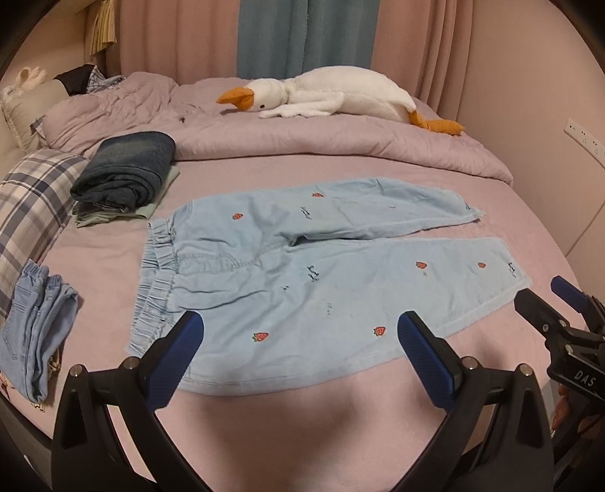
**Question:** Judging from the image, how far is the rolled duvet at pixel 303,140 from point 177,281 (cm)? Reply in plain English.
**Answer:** The distance of the rolled duvet at pixel 303,140 from point 177,281 is about 42.2cm.

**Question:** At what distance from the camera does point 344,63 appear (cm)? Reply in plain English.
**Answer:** In this image, the depth of point 344,63 is roughly 90.8cm.

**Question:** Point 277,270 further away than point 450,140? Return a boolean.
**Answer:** False

